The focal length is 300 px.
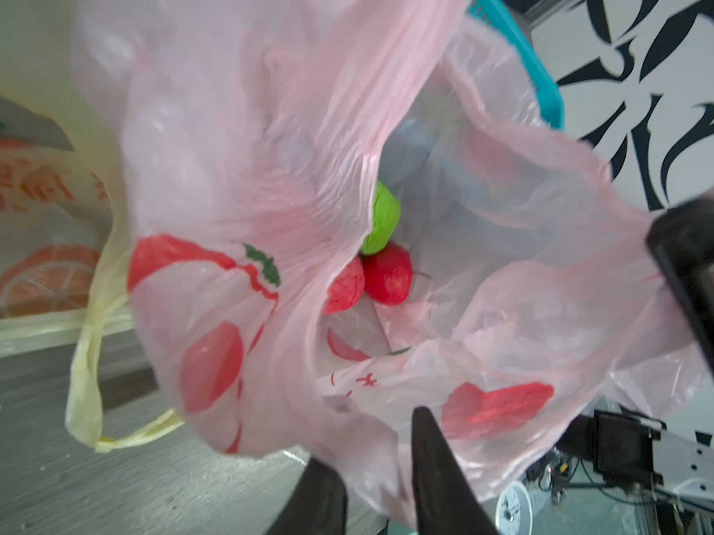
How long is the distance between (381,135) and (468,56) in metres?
0.095

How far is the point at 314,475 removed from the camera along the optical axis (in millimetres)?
69

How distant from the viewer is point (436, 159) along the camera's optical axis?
0.225 m

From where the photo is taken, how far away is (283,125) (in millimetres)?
115

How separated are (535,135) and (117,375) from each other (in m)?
0.308

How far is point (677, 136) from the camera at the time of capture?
1.742ft

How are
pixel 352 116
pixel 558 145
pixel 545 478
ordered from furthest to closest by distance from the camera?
pixel 545 478, pixel 558 145, pixel 352 116

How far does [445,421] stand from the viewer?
0.488ft

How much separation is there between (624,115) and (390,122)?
767 mm

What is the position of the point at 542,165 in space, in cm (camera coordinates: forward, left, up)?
(17.3, -11.2, 5.8)

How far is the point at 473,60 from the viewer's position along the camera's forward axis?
164mm

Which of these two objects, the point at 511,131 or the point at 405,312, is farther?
the point at 405,312

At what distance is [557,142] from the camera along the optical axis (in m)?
0.162

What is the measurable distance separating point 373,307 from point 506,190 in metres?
0.156

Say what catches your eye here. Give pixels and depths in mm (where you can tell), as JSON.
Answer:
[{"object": "green crumpled fruit", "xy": [380, 222]}, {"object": "red round apple", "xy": [387, 277], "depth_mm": 259}]

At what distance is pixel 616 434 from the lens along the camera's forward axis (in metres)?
0.391

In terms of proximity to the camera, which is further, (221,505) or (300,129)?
(221,505)

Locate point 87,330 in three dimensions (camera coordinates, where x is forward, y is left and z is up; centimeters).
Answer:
(20.8, 17.7, -3.8)
